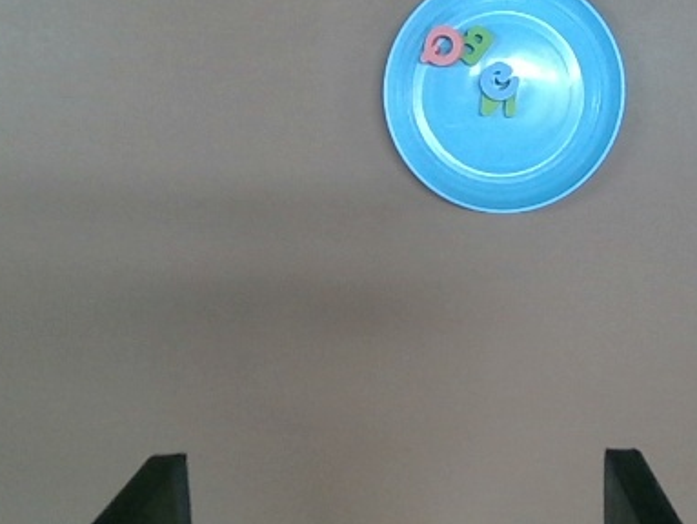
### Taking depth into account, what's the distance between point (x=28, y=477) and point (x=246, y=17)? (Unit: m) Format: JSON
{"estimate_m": 0.476}

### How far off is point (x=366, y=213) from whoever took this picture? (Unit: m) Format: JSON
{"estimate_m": 0.619}

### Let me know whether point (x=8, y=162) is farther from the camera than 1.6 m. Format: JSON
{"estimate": false}

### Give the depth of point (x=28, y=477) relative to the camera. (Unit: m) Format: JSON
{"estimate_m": 0.721}

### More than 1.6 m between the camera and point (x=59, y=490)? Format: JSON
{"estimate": false}

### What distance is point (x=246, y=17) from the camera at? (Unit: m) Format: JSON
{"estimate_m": 0.602}

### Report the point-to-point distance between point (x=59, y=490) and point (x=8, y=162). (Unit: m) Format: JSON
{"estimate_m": 0.309}

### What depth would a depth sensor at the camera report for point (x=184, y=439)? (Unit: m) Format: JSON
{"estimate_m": 0.688}

